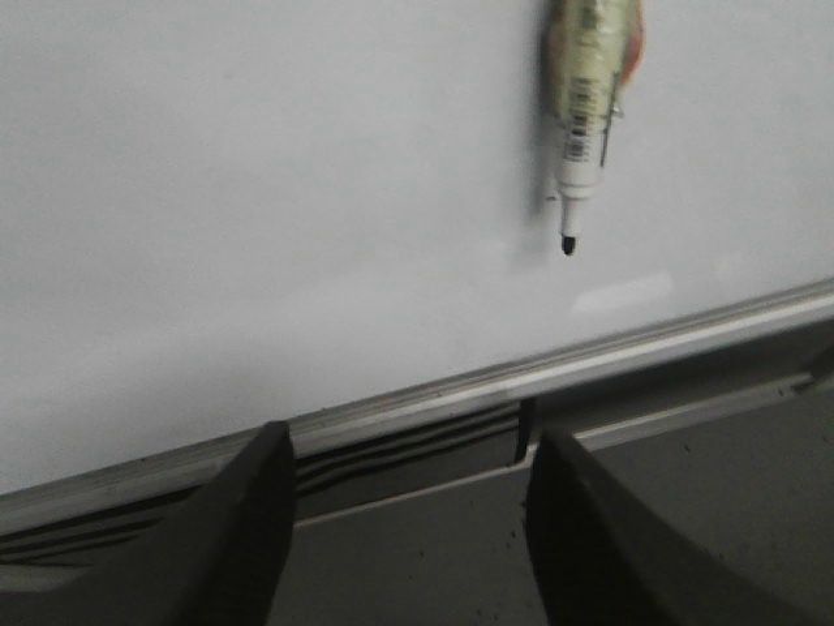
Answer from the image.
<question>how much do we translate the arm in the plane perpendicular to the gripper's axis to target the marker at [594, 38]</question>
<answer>50mm right, 73mm up.</answer>
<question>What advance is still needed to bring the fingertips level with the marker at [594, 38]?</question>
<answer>93mm.</answer>
